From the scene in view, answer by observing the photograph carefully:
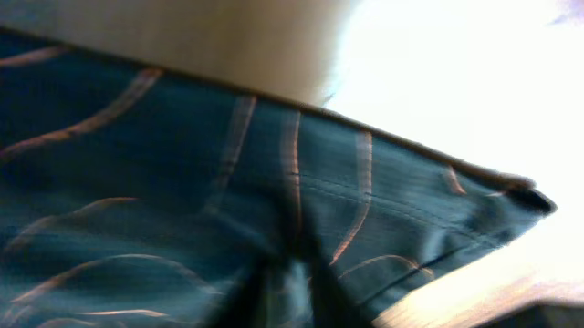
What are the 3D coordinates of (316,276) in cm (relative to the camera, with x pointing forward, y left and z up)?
(7.4, -0.7, -2.8)

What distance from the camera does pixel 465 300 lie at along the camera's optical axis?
144 mm

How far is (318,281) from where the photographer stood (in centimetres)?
7.1

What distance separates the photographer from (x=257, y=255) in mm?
106

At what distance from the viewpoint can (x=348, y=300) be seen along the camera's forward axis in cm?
6.2

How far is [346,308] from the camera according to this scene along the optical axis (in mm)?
59

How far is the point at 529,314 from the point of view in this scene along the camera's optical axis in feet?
0.520

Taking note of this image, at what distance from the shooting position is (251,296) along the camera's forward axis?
0.209 feet

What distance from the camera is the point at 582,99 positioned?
0.256ft

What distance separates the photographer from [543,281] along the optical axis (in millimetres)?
136
